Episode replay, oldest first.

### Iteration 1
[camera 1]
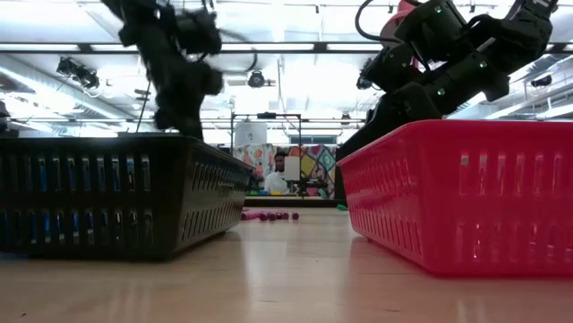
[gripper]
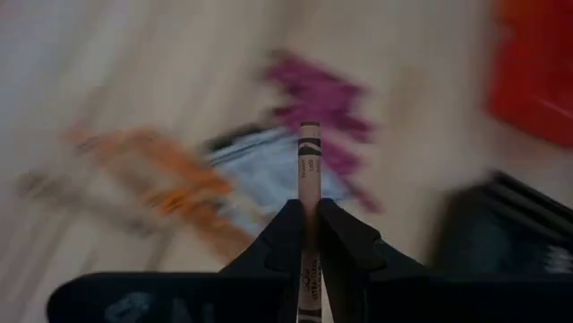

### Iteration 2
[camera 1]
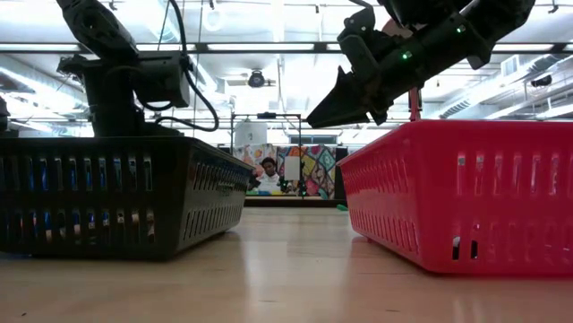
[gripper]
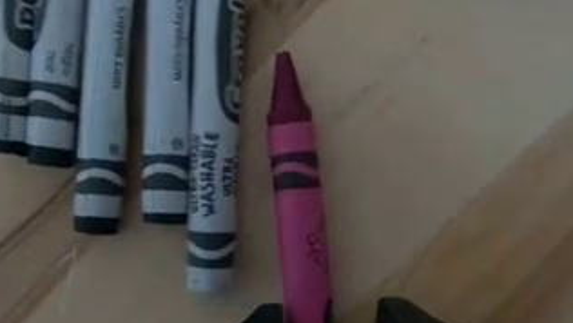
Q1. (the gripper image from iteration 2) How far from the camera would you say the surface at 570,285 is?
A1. 4.0 in

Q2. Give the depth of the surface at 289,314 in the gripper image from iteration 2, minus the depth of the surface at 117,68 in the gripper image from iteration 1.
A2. -4.6 in

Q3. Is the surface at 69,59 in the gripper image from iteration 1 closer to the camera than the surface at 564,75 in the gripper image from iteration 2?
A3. No

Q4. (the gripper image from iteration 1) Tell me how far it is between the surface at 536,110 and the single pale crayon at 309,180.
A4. 11.2 in

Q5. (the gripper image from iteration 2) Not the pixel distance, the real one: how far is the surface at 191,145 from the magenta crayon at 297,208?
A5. 0.9 in

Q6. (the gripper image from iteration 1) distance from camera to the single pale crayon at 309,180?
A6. 4.0 in

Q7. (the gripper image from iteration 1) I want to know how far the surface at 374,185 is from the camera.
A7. 10.3 in

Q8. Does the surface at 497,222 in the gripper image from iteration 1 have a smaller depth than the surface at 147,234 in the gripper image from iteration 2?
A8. No

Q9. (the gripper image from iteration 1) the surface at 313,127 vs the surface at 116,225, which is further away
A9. The surface at 116,225

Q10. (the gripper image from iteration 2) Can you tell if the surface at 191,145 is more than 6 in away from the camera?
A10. No

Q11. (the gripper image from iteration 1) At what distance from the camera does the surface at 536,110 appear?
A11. 10.5 in

